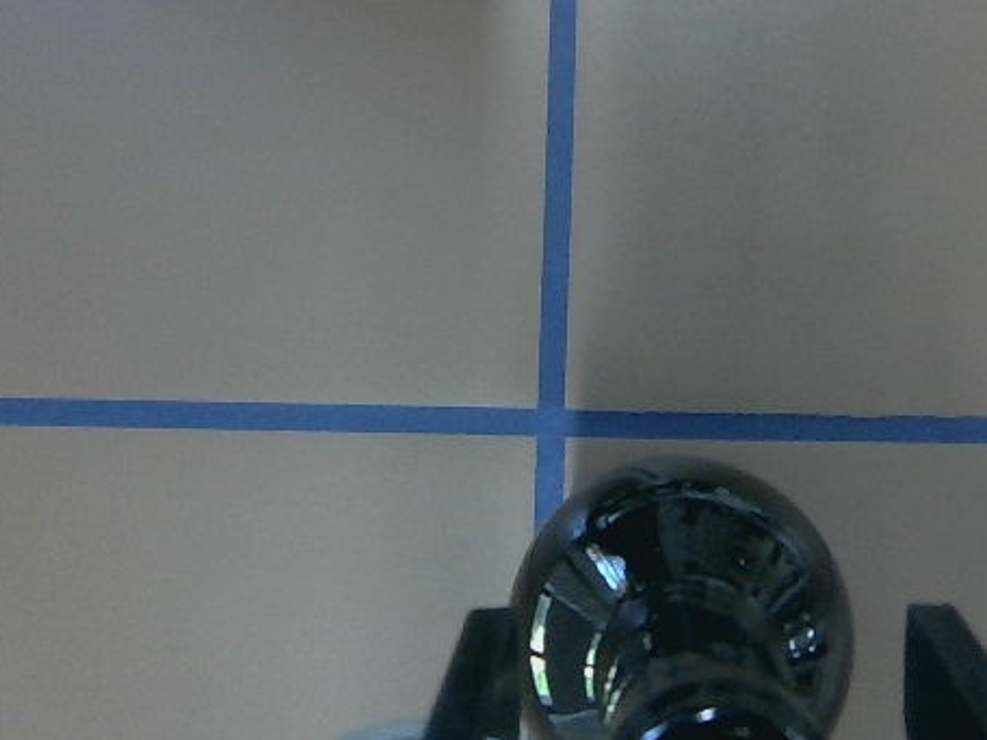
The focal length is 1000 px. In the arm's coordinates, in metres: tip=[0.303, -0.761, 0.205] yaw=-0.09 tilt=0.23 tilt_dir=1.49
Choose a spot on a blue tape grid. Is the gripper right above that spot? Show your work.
Blue tape grid: pixel (550, 423)
Going straight down, the gripper lands at: (709, 656)
Error right in the image: about -0.043 m
Error up in the image: about 0.037 m
Image right, in the arm's axes = (cos(yaw), sin(yaw)) = (cos(-0.09), sin(-0.09)) = (0.996, -0.090)
Image up, in the arm's axes = (-sin(yaw), cos(yaw)) = (0.090, 0.996)
Move = error right * image right + error up * image up = -0.043 * (0.996, -0.090) + 0.037 * (0.090, 0.996) = (-0.039, 0.041) m
Target = tip + move = (0.303, -0.761) + (-0.039, 0.041) = (0.264, -0.720) m
Length of the move = sqrt((-0.039)^2 + 0.041^2) = 0.057 m
Lined up (within 0.02 m)? 0.057 >= 0.02, so no
